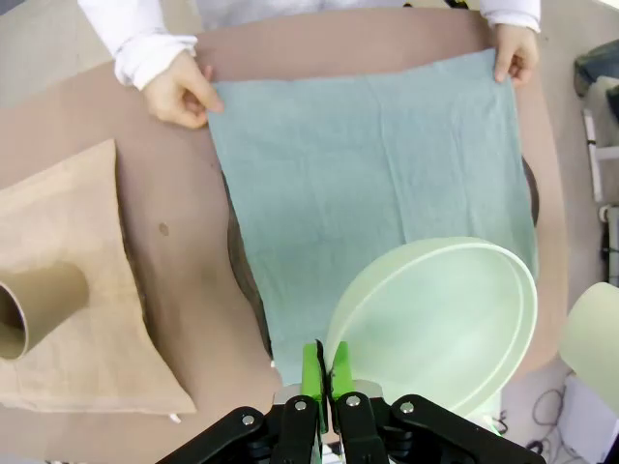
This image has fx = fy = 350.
> Depth estimate for the mint green bowl at 435,323, please. Roughly is fine. Answer in a sentence.
The mint green bowl at 435,323 sits about 18 cm away.
> What's the depth of point 355,175 in this frame? Roughly is fine. Tell me briefly.
Around 42 cm.
> What distance is point 416,114 from the camera at? Roughly is fine. Tell me briefly.
Somewhere near 42 cm.
